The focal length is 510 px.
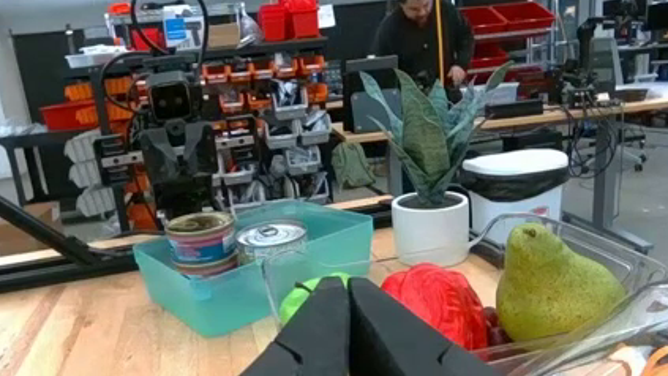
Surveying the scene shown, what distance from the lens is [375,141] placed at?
2583 millimetres

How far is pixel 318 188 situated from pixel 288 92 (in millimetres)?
474

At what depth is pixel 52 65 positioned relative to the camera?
360.3cm

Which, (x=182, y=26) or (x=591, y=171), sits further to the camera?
(x=591, y=171)

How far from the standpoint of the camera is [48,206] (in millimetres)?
3250

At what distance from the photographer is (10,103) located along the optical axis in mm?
4730

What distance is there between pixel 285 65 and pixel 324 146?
1.551ft

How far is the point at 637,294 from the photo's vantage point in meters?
0.35

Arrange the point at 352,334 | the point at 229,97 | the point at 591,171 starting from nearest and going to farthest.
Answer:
the point at 352,334, the point at 229,97, the point at 591,171

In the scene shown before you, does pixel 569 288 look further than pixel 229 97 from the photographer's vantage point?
No

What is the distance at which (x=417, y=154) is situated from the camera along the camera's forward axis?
61.8cm

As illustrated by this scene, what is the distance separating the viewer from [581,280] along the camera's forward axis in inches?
13.93

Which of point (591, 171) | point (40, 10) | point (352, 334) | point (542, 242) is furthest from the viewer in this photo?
point (40, 10)

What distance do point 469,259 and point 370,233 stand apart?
0.455 ft

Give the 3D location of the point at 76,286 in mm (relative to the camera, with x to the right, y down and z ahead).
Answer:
(-358, 137, 677)

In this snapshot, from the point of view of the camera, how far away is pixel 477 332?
0.36 meters

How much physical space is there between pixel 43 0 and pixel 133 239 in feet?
16.11

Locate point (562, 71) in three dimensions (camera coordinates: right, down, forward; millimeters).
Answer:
(1209, -613, 2853)

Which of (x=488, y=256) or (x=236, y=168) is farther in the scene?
(x=236, y=168)

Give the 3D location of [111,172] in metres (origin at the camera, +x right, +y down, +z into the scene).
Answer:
(-0.253, -0.017, 0.562)

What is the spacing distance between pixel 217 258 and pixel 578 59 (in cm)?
298.0

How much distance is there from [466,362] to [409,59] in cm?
245.3

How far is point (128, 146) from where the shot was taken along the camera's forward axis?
55.8 centimetres
